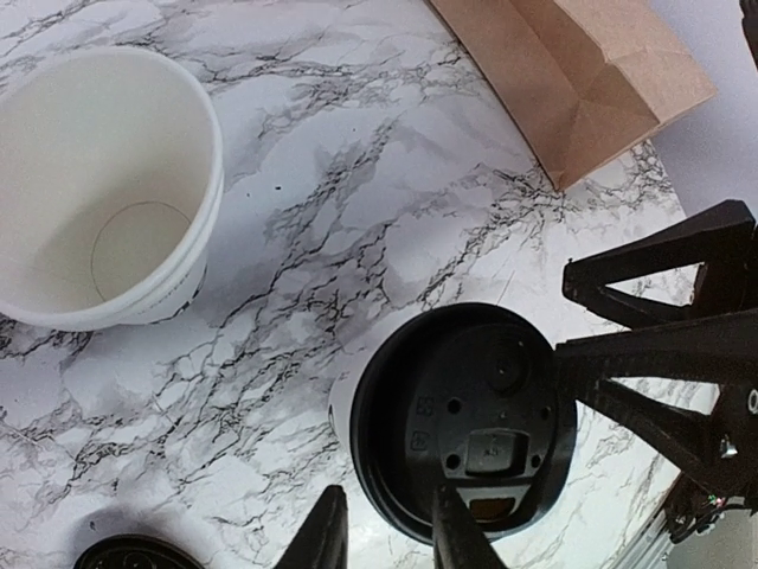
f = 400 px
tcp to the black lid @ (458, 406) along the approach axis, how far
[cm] 3.2 centimetres
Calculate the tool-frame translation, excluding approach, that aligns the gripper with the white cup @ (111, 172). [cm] left by 11.9 centimetres, up by 7.6 centimetres
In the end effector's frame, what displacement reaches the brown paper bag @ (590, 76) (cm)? right by 15.2 centimetres, up by 13.3 centimetres, forward by 22.8 centimetres
